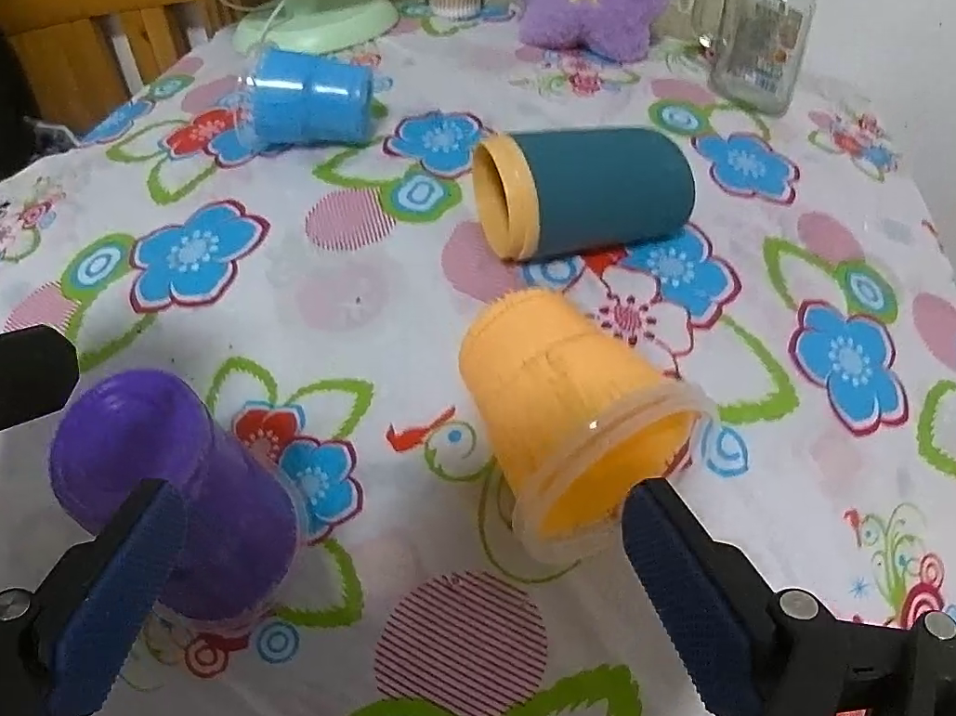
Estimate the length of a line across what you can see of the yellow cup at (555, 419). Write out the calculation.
Real size: about 6.0 cm
Endpoints: (507, 487), (615, 337)
Size in the image = sqrt((615 - 507)^2 + (487 - 337)^2) = 185 px
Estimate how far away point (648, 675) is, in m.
0.16
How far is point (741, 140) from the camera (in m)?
0.36
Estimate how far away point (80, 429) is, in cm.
14.8
